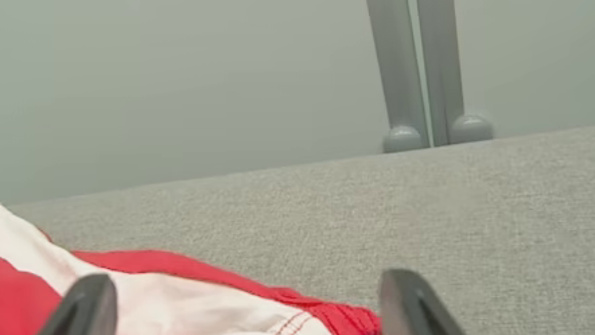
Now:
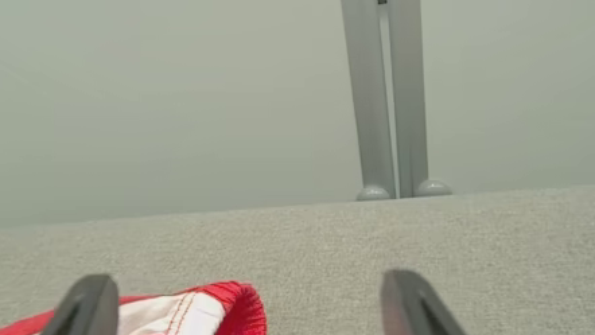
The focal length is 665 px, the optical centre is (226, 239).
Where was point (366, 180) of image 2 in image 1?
[393, 119]
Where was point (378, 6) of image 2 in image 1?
out of view
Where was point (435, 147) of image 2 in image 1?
[471, 75]
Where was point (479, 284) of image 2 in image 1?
[525, 270]
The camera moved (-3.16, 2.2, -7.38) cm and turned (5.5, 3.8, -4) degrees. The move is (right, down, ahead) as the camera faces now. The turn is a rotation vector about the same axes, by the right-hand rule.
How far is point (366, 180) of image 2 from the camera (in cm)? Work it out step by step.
In image 1: (393, 119)
Lens distortion: small
With the camera's turn undone = (393, 119) rotated by (-5.5, -3.8, 4) degrees = (351, 195)
Shift in x = 351 - 366 = -15 px
Pixels from centre = 351 - 226 = 125 px
Depth = (focal length · move right - pixels from centre · move ahead) / shift = (665 · (-3.16) - 125 · (-7.38)) / (-15) = (-2101.4 - (-922.5)) / (-15) = -1178.9 / (-15) = 78.6 cm
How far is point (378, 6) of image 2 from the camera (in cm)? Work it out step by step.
In image 1: out of view, so can't triangulate
Estimated depth ≈ 67.8 cm
